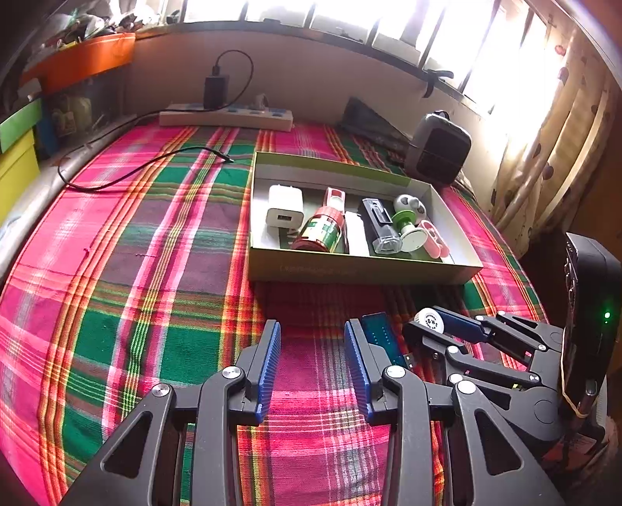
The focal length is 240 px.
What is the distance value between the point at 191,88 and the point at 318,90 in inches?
11.14

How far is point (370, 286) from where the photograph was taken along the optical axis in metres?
0.201

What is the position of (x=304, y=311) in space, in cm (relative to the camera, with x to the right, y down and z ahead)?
(-0.4, 3.4, 17.1)

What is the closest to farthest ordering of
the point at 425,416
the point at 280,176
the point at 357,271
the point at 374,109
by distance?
the point at 425,416, the point at 357,271, the point at 280,176, the point at 374,109

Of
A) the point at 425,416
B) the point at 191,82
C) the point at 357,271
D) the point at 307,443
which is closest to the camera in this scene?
the point at 425,416

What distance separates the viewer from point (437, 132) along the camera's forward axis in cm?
32.6

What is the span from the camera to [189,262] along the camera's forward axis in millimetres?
171

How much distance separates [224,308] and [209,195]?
5.09 inches

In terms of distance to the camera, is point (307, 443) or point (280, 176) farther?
point (280, 176)

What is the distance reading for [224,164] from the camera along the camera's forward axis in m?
0.271

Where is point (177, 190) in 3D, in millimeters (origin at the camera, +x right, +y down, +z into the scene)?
(-142, -79, 220)

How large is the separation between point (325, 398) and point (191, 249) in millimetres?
151

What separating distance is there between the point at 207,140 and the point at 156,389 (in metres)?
0.358

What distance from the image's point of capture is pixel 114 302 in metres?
0.131

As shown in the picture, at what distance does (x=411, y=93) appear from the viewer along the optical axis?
1.399 ft

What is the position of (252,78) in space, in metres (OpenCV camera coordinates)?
(-0.122, -0.394, 0.386)

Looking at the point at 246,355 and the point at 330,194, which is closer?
the point at 246,355

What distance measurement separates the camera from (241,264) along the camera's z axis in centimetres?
18.2

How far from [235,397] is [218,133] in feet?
1.301

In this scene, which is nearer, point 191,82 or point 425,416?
point 425,416

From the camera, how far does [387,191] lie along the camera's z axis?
29.9 cm

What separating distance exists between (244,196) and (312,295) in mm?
129

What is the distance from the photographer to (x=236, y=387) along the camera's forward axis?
7.3 cm
